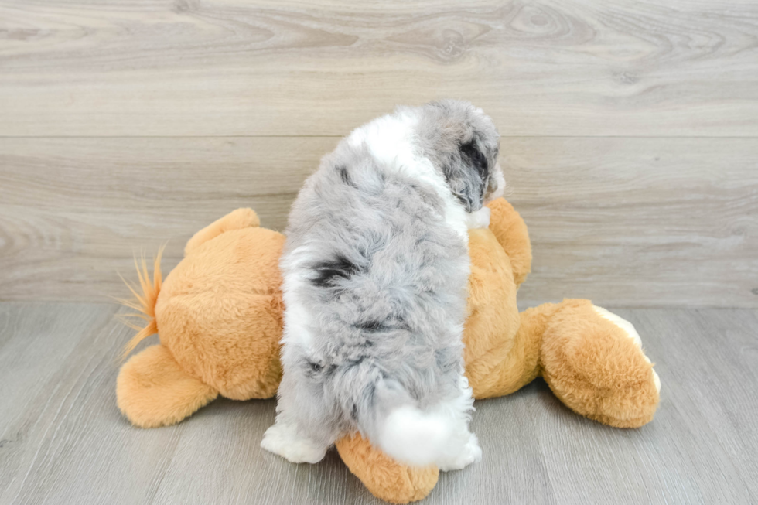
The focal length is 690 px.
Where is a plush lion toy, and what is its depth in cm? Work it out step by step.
Location: (248, 334)
Endpoints: (140, 330), (647, 357)
Span in pixels = √((647 − 140)² + (357 − 330)²) = 508 px
Physical span ≈ 43.0 cm
Depth = focal length × physical span / span in pixels = 690 × 43.0 / 508 = 58.4 cm
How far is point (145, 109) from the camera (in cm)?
67.7
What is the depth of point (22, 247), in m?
0.747
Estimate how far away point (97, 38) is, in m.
0.655
